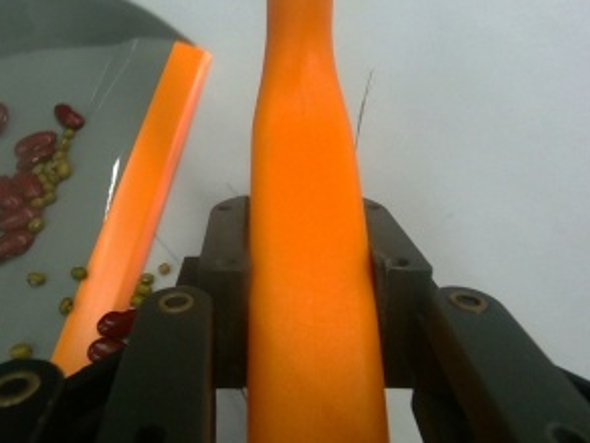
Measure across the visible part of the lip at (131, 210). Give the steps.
Actual size ≈ 1.8 cm
Edges: (112, 203), (159, 221)
Size in pixels = √((159 - 112)² + (221 - 203)²) = 50 px
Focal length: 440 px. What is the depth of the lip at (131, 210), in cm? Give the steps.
Depth = focal length · actual size / size in pixels = 440 · 1.8 / 50 = 15.8 cm
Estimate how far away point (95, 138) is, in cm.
17.6
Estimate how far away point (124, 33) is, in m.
0.20
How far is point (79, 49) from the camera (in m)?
0.20
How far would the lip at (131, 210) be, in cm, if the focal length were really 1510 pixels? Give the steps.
Depth = focal length · actual size / size in pixels = 1510 · 1.8 / 50 = 54.4 cm
